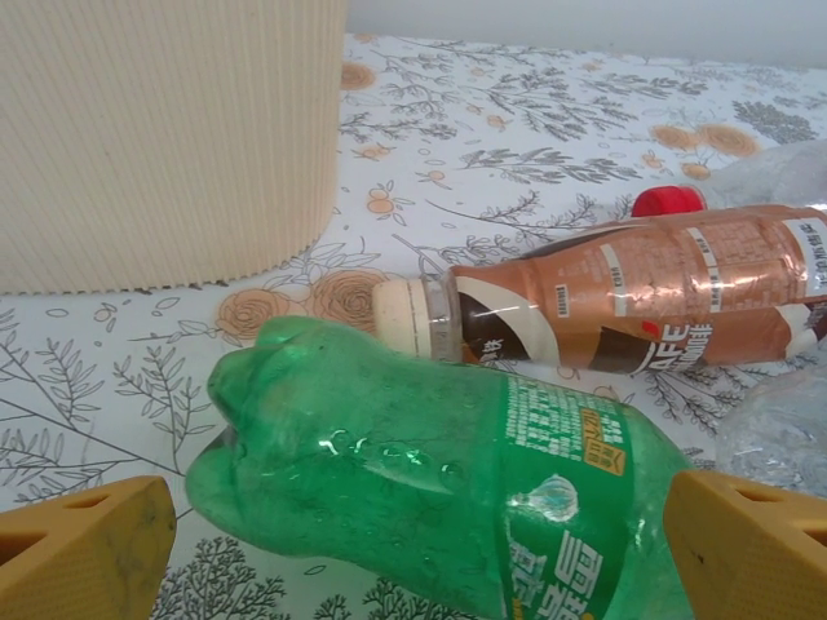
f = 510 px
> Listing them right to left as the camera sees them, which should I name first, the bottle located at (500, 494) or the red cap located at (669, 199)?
the red cap
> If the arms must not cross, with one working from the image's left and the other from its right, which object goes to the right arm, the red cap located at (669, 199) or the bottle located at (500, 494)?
the red cap
